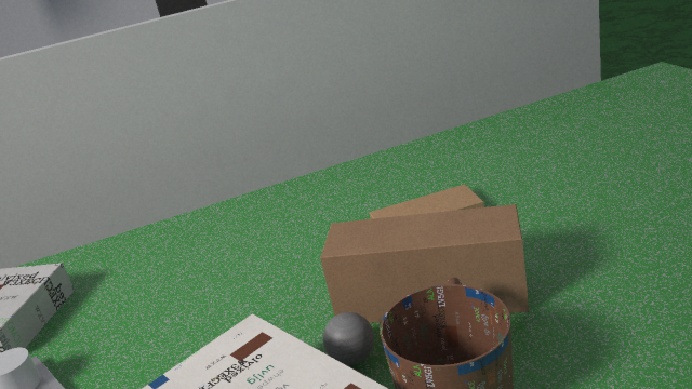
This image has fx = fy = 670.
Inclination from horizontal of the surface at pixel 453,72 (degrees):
90
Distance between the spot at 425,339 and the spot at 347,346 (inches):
2.5
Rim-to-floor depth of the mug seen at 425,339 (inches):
2.7
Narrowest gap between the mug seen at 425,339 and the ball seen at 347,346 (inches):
1.6
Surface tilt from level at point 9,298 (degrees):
0
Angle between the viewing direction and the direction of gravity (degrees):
64
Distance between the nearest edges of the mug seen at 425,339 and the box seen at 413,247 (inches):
0.8
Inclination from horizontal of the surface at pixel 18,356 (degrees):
1
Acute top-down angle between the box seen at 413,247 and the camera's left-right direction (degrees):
8
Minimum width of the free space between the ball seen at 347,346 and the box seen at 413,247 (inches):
1.0
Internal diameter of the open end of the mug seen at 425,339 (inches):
3.4
